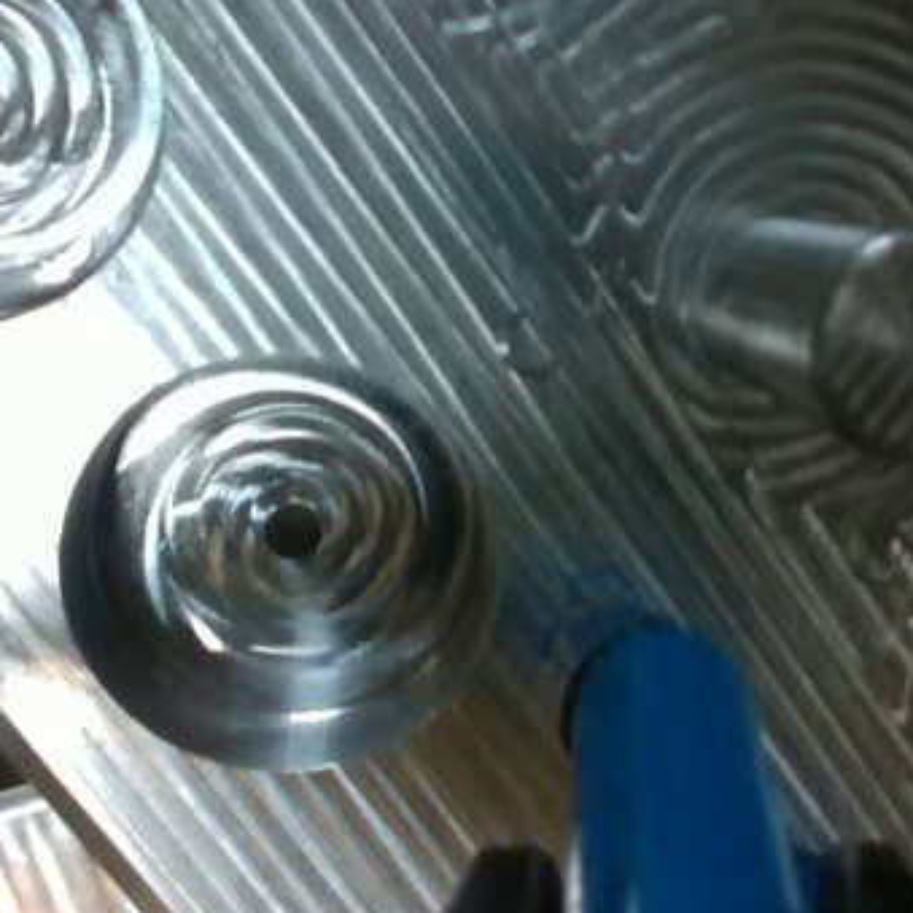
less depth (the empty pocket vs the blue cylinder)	The blue cylinder
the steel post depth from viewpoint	4.6 inches
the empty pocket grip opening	1.6 inches
